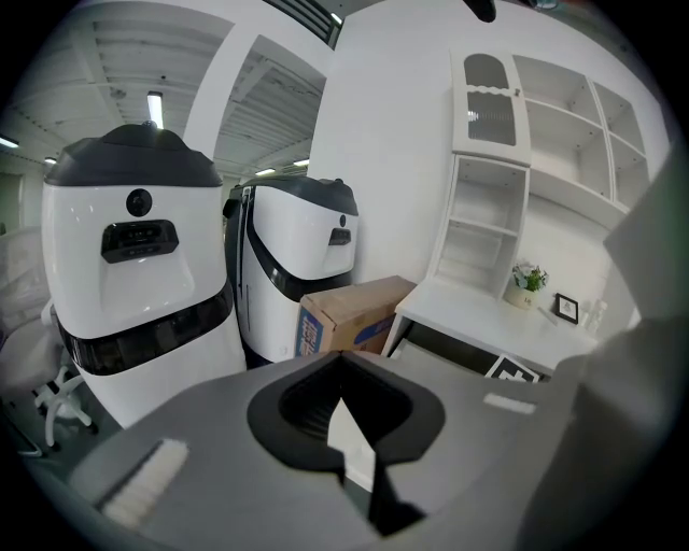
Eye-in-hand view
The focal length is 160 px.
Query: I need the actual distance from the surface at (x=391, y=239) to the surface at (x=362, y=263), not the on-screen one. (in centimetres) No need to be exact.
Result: ~24 centimetres
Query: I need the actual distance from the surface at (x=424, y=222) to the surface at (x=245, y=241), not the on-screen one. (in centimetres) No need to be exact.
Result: ~85 centimetres
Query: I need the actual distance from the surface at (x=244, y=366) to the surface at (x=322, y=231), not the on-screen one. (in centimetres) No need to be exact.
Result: ~63 centimetres
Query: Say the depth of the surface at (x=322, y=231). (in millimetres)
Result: Close to 596 millimetres.
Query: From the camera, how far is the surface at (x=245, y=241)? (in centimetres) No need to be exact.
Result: 61 centimetres or so.
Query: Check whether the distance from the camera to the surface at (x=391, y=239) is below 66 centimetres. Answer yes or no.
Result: no
